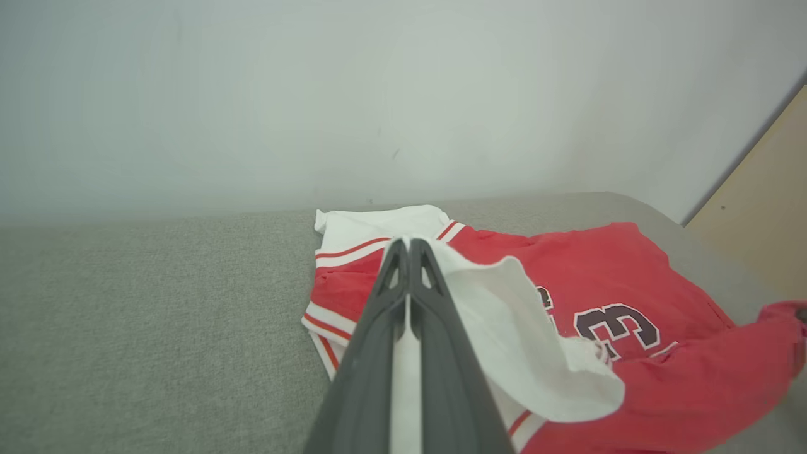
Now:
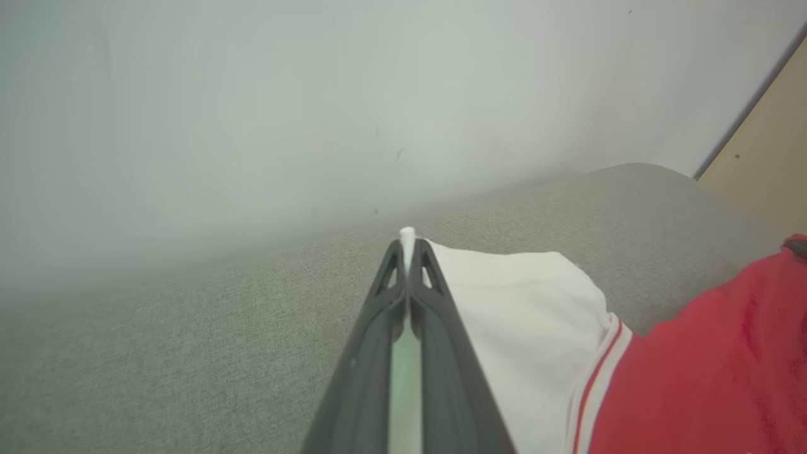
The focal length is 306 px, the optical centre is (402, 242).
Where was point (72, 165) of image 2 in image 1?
[141, 119]
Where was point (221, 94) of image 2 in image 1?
[265, 80]
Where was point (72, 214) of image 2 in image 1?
[132, 159]
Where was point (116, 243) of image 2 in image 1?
[161, 190]
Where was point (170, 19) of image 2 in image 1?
[236, 18]
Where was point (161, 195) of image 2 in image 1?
[204, 155]
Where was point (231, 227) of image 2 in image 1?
[254, 191]
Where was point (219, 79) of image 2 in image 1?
[265, 68]
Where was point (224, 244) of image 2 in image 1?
[246, 205]
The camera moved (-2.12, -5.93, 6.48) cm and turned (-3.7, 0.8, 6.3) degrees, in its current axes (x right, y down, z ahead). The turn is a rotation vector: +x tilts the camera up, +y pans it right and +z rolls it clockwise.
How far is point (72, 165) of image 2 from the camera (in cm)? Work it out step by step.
In image 1: (141, 119)
Lens distortion: too large to triangulate
Estimated depth ≈ 26.0 cm
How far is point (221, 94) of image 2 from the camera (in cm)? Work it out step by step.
In image 1: (265, 80)
Lens distortion: small
Corrected for the turn = (265, 80) rotated by (3.7, -0.8, -6.3) degrees = (236, 70)
Shift in y = 70 − 94 = -24 px
Pixels from centre = 70 − 242 = -172 px
Depth = (focal length × move down − pixels from centre × move ahead) / shift = (306 × (-5.93) − (-172) × 6.48) / (-24) = (-1814.58 − (-1114.56)) / (-24) = -700.02 / (-24) = 29.2 cm
